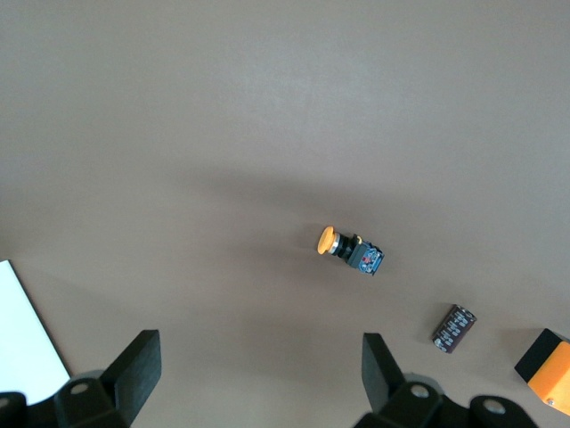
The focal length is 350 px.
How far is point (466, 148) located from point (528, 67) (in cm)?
11.3

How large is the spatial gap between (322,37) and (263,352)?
0.439 m

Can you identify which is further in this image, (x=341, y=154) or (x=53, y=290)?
(x=53, y=290)

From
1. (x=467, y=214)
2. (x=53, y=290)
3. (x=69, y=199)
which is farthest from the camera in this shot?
(x=53, y=290)

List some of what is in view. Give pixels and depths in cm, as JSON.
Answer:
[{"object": "orange-capped button", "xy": [346, 250], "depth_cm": 44.3}, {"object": "black cylinder", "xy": [454, 328], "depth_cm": 46.2}, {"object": "orange box", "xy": [548, 366], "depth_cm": 45.0}]

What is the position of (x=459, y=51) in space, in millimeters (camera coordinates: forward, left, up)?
(406, -204, 195)

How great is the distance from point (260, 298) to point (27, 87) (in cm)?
41.9

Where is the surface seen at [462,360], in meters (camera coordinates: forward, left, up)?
(0.498, -0.256, -0.212)

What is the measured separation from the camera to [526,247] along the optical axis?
0.455 meters

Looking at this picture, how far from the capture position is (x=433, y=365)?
503 millimetres

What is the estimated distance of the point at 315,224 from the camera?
46.5cm

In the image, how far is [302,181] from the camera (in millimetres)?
453

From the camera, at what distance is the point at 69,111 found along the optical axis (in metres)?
0.451

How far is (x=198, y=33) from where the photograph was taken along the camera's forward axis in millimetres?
420

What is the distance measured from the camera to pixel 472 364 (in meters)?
0.499

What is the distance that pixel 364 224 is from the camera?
1.513ft

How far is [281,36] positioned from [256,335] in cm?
40.8

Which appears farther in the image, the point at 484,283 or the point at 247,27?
the point at 484,283
